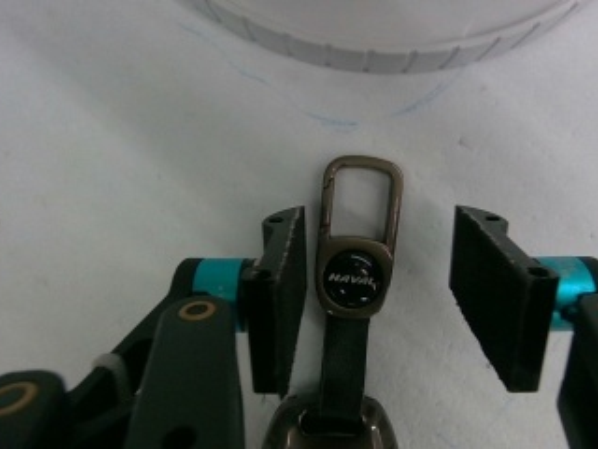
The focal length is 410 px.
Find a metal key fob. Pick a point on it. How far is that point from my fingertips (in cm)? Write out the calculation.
Where the fingertips would meet: at (369, 247), depth ≈ 11.2 cm
Metal key fob: at (354, 257), depth ≈ 10.8 cm
Ahead = object depth − fingertip depth = 10.8 − 11.2 = -0.4 cm
Right of the fingertips ≈ -0.4 cm
Down from the fingertips ≈ 0.2 cm
Straight-line distance = √(ahead² + right² + down²) = √((-0.4)² + (-0.4)² + 0.2²) = 0.6 cm
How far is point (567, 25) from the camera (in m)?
0.111
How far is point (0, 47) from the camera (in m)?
0.105
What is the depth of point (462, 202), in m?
0.113
